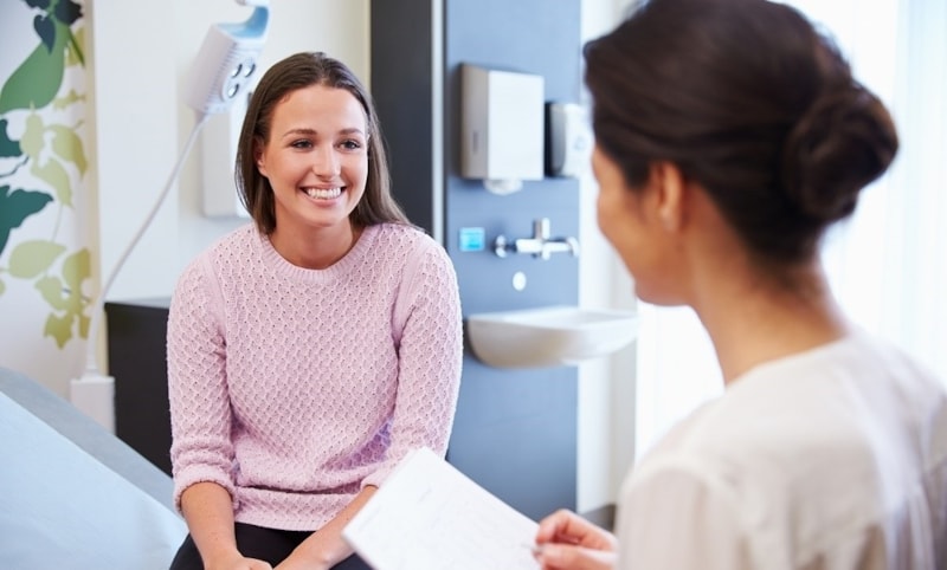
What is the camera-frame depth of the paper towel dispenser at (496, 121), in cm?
263.1
